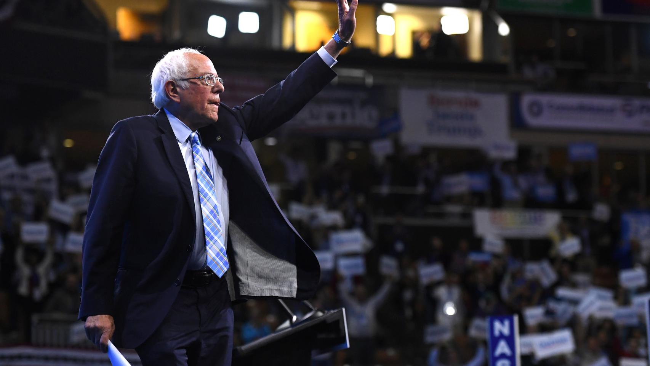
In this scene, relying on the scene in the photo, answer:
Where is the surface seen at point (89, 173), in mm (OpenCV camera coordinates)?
(-3658, -151, 12969)

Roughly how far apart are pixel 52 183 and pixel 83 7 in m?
3.51

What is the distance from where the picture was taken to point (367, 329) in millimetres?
11875

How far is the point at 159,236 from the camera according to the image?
2982 mm

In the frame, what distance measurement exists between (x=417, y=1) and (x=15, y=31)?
9495mm

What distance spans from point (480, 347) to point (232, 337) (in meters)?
9.01

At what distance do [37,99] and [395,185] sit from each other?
685cm

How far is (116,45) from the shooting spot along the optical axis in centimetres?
1703

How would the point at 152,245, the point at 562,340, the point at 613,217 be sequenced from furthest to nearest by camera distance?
1. the point at 613,217
2. the point at 562,340
3. the point at 152,245

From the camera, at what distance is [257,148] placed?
62.1ft

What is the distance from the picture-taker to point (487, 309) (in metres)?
12.9

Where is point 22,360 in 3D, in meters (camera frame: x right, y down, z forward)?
(-3.20, 1.88, 8.82)

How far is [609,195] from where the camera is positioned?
19844mm

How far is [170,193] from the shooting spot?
3.00 meters

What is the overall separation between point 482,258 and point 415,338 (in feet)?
7.15

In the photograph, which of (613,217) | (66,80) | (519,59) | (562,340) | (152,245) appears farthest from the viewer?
(519,59)

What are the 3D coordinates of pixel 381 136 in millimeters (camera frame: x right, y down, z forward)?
(1156, -954, 17047)

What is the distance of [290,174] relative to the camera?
15.7 meters

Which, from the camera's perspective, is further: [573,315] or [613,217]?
[613,217]

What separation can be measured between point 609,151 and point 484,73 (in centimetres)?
405

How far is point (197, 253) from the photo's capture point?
3031mm

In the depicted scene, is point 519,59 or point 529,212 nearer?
point 529,212

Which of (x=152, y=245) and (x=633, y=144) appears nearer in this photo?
(x=152, y=245)
